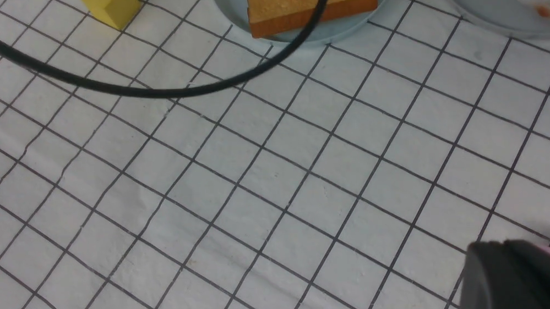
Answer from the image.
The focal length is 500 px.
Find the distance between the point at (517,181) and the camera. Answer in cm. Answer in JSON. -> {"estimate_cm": 39.6}
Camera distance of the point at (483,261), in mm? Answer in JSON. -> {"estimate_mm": 97}
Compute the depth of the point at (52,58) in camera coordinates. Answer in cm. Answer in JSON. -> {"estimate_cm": 52.2}
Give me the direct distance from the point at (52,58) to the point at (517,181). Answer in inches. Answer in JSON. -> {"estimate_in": 17.9}
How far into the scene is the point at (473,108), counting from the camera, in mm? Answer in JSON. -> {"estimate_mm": 428}
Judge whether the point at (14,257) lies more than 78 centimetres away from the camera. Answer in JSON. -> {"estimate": false}
